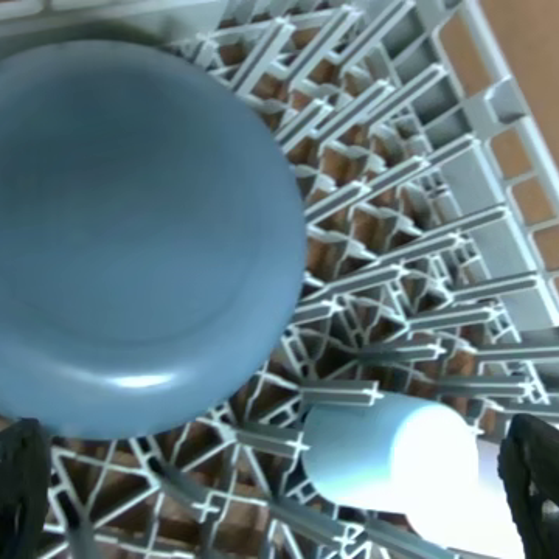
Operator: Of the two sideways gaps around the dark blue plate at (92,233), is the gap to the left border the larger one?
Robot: no
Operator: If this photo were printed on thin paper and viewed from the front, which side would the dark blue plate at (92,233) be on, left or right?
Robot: left
